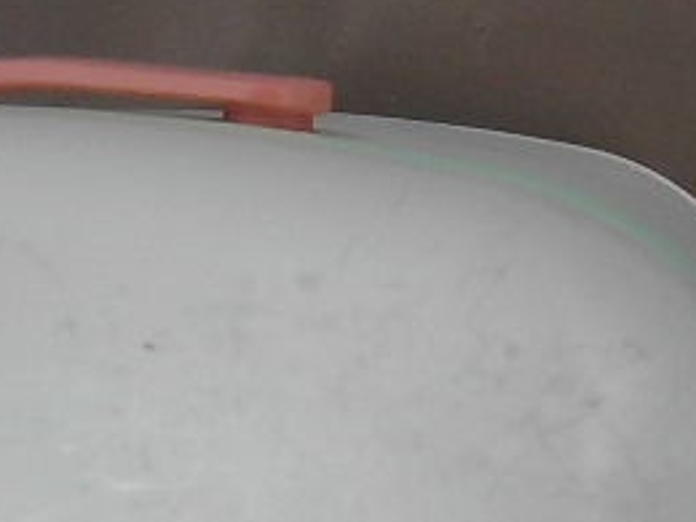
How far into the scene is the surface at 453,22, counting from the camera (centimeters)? Roughly 32.2 cm
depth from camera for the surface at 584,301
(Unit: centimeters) Roughly 14.7 cm
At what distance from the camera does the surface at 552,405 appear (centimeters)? Roughly 14.4 cm
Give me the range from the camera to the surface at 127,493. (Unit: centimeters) Roughly 15.8 cm
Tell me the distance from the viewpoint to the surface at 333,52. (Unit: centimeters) Roughly 33.3 cm
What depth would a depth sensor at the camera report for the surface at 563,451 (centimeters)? Roughly 14.4 cm
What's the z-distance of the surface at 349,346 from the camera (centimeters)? Roughly 14.9 cm
